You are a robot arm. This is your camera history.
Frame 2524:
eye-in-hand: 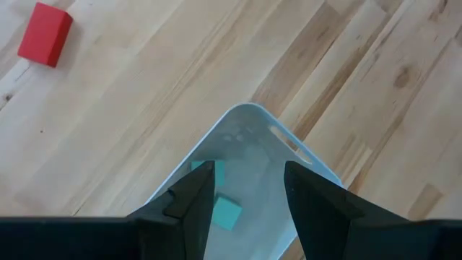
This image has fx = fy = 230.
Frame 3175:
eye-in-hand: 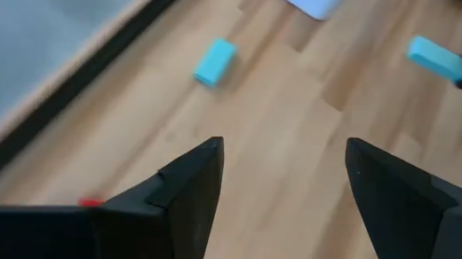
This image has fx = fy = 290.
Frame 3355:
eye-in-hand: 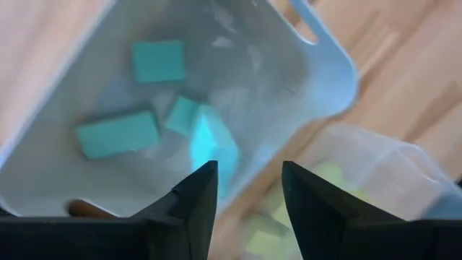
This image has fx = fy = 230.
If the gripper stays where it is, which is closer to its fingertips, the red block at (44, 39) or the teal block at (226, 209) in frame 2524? The teal block.
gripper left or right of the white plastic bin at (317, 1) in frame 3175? Left.
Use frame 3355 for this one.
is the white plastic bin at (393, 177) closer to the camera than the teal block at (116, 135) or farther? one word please Farther.
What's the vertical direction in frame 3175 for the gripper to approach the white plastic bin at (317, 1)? Up.
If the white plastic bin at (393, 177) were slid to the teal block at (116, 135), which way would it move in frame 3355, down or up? Up.
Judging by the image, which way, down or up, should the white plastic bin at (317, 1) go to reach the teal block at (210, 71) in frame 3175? Down.
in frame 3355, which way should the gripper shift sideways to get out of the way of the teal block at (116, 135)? Right.
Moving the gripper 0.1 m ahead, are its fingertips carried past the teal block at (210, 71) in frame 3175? No.
